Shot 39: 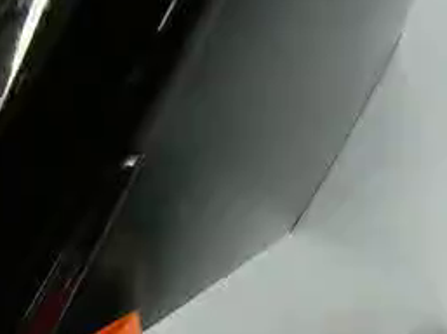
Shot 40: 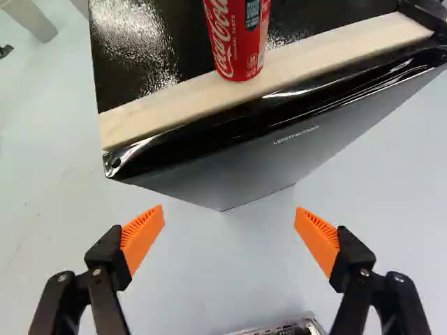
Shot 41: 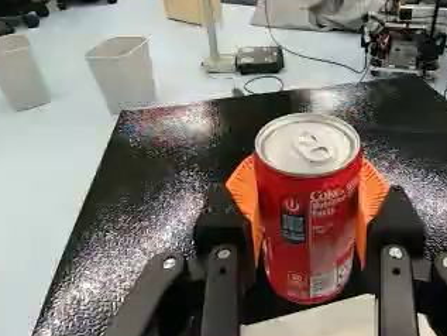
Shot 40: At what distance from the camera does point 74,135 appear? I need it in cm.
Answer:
115.8
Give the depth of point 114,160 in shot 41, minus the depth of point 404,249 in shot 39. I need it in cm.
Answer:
-36.1
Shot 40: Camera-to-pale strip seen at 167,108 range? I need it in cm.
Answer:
20.3
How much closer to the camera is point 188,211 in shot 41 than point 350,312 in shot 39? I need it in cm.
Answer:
46.2
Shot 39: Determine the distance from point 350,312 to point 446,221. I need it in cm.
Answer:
27.7
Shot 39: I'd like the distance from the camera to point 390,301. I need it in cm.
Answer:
79.4
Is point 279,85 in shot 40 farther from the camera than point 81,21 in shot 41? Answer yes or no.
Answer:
No
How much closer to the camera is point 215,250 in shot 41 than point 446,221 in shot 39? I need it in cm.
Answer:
65.1
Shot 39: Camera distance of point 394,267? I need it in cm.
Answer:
80.0
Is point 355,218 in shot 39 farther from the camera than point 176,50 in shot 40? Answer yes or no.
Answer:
Yes
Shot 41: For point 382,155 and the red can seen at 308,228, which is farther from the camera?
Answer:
point 382,155
